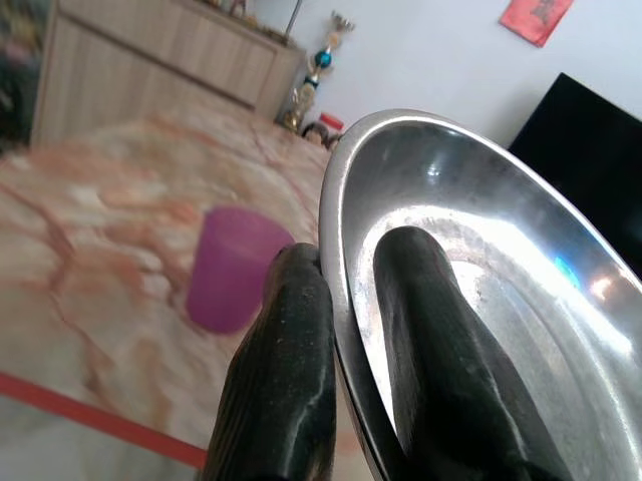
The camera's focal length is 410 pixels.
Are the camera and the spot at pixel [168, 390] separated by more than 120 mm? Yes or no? yes
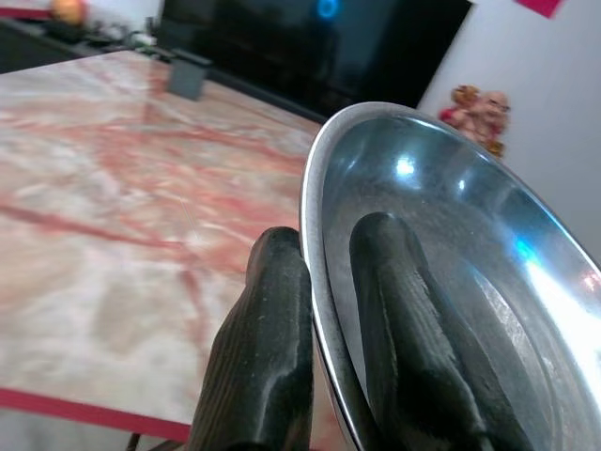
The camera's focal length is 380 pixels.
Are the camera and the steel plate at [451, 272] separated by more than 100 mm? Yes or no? yes
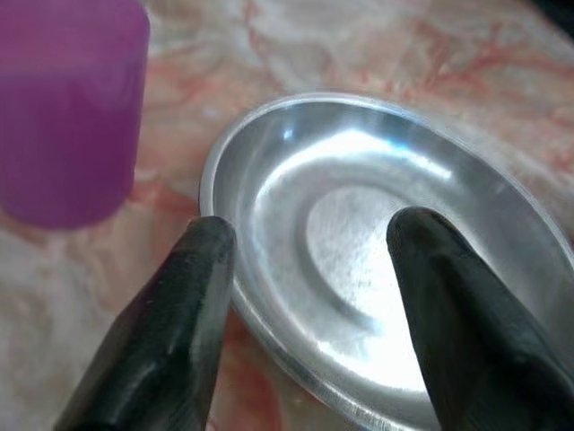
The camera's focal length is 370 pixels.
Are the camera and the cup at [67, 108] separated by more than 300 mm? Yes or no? no
